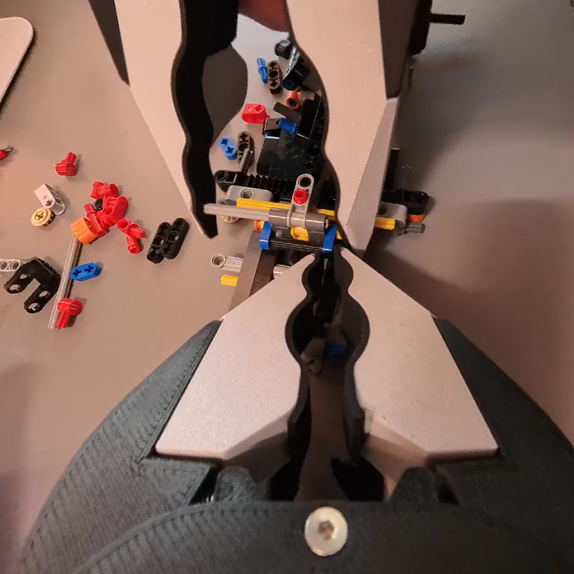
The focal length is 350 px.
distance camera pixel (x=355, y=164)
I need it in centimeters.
11.4 cm

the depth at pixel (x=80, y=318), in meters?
0.201 m

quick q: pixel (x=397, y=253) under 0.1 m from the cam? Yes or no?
no

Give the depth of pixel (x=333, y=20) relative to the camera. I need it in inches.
3.7 in

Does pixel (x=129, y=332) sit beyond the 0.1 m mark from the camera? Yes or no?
yes

